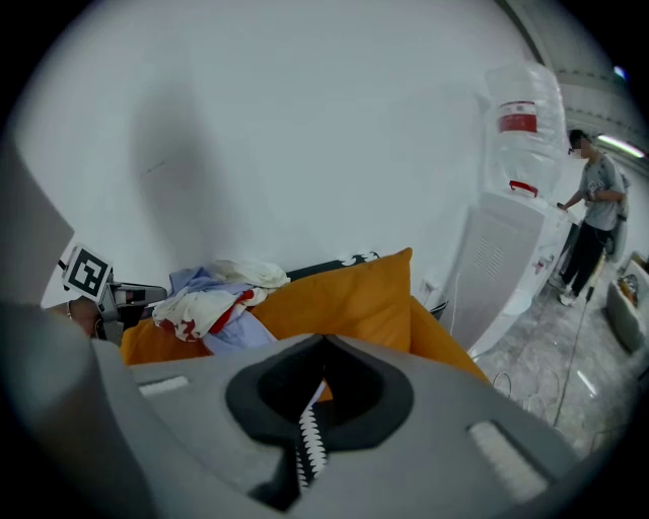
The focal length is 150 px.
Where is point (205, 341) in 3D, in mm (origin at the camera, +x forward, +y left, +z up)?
(223, 229, -158)

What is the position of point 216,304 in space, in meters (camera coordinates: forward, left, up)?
(0.238, 0.200, -0.086)

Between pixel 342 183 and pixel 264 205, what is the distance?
193mm

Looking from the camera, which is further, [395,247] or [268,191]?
[395,247]

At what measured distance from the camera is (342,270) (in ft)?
1.06

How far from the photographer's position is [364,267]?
311 millimetres

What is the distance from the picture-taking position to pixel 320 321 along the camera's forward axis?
26.6 centimetres

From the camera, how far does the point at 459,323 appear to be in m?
0.56

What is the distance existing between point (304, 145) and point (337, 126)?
0.09 metres

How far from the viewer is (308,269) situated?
422 millimetres

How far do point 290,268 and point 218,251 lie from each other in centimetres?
19.7

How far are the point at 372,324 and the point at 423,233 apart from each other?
40.2cm

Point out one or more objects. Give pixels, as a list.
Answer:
- person (593, 218)

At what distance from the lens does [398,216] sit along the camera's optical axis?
430mm

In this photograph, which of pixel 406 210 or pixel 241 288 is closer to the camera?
pixel 241 288

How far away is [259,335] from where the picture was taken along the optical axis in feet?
0.79

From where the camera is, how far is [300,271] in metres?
0.42

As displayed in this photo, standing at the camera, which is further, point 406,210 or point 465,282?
point 465,282
